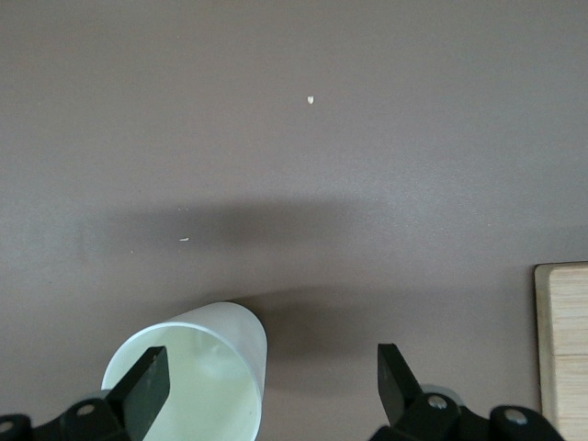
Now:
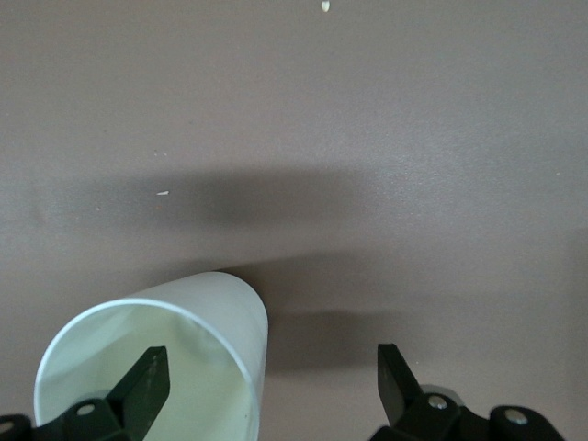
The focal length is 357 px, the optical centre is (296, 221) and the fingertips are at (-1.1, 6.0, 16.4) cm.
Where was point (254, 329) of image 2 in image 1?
[256, 341]
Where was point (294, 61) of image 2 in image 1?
[288, 138]
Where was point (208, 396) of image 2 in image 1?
[220, 400]
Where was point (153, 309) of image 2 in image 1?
[177, 330]
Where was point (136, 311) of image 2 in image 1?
[165, 334]
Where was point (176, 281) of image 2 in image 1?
[194, 310]
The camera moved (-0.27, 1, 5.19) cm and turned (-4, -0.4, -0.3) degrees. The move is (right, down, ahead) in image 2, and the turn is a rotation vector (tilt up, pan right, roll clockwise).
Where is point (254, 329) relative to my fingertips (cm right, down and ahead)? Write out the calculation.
In image 1: (256, 341)
Lens distortion: small, but the point shifts too little to triangulate reliably
Depth: about 14.8 cm
Right of the camera = (x - centre x) * depth / focal length = (254 - 296) * 14.8 / 357 = -1.7 cm
Down from the camera = (y - centre y) * depth / focal length = (329 - 221) * 14.8 / 357 = 4.5 cm
From the fingertips = (right, down, depth) - fingertips = (-1.7, 4.5, 14.8) - (-1.1, 6.0, 16.4) = (-0.6, -1.5, -1.6) cm
Between the fingers? maybe
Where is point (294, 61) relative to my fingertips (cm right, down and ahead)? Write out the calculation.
In image 1: (288, 138)
Lens distortion: small
Without the rotation = (288, 138) rotated by (4, 0.4, 0.3) degrees = (291, 111)
Shift in y = 111 - 61 = 50 px
Pixels from centre = 111 - 221 = -110 px
Depth = (focal length * move down - pixels from centre * move ahead) / shift = (357 * 1 - (-110) * 5.19) / 50 = (357 - (-570.9)) / 50 = 927.9 / 50 = 18.6 cm
Right of the camera: about -0.1 cm
Down from the camera: about -8.5 cm
From the fingertips = (right, down, depth) - fingertips = (-0.1, -8.5, 18.6) - (-1.1, 6.0, 16.4) = (1.0, -14.5, 2.2) cm
Between the fingers? no
